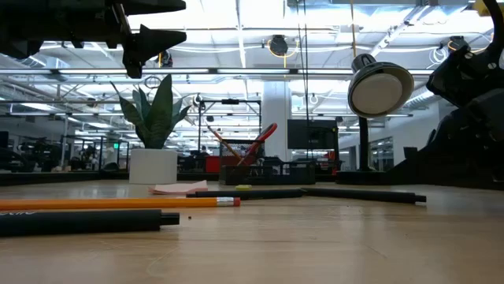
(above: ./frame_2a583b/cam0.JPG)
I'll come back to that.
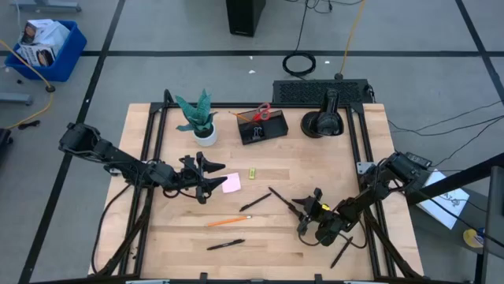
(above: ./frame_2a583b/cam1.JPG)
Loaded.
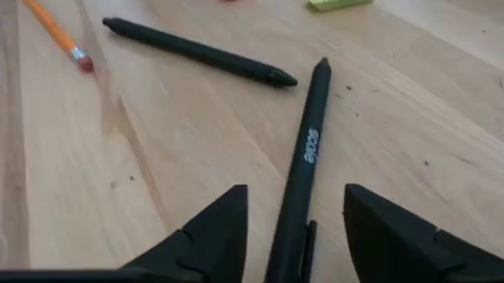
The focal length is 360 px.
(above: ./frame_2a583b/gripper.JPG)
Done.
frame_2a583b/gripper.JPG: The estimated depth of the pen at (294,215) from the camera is 4.8 inches.
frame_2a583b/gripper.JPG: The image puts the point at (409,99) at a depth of 6.8 inches.
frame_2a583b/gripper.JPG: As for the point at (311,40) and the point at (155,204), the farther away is the point at (311,40).
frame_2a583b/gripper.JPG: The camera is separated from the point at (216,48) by 8.0 inches.
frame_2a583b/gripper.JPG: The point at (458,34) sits 8.5 inches from the camera.
